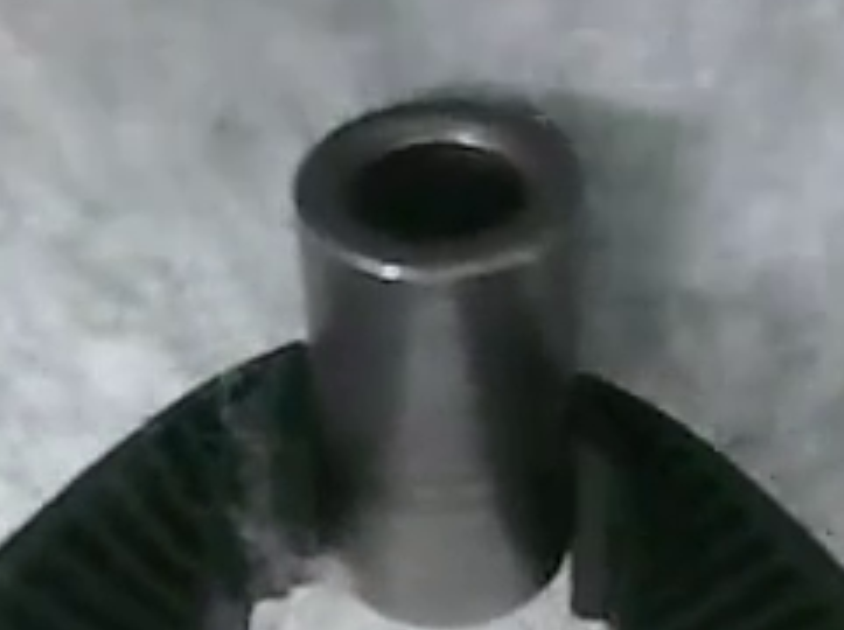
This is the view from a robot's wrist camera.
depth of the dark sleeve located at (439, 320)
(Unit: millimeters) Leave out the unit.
96
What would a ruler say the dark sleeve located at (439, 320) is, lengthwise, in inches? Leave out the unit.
1.5
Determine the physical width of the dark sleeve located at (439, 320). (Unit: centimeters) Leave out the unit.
1.8
